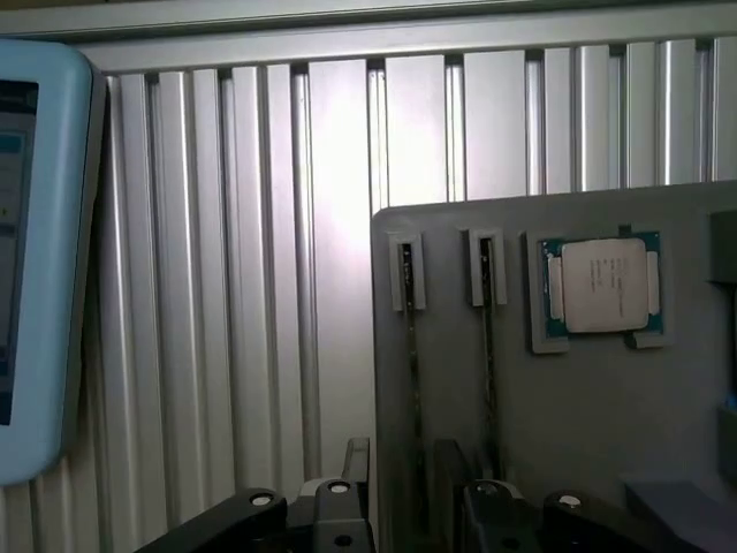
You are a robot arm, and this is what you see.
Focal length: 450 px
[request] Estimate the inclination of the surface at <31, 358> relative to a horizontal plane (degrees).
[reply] Roughly 2°
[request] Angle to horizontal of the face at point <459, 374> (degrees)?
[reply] Roughly 0°
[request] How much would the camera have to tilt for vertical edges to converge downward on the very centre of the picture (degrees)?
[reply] Roughly 5°
